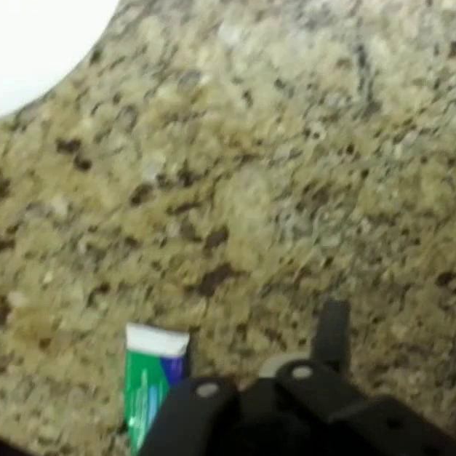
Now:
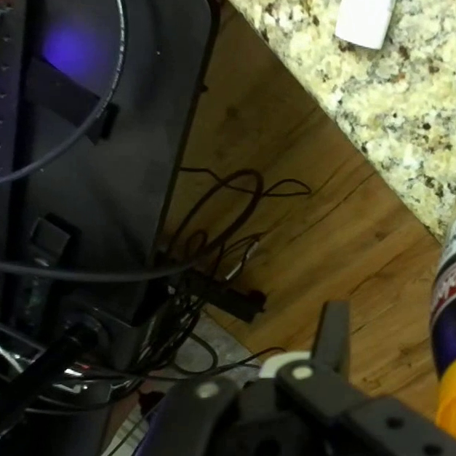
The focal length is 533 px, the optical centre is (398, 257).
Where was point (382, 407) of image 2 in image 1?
on the gripper
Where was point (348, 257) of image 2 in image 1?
hidden
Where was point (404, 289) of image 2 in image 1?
hidden
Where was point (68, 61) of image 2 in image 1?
out of view
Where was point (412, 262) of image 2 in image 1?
hidden
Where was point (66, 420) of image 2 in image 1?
out of view
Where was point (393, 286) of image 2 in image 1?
hidden
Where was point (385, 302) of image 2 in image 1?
out of view
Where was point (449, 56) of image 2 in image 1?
out of view
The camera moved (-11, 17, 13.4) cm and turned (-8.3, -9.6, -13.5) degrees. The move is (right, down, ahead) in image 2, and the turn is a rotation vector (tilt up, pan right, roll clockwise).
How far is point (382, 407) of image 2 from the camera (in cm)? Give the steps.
In image 1: it moves with the camera, so can't triangulate
Depth ≈ 9.5 cm
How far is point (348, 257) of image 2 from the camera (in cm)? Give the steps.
In image 1: hidden, so can't triangulate
Depth ≈ 139.1 cm
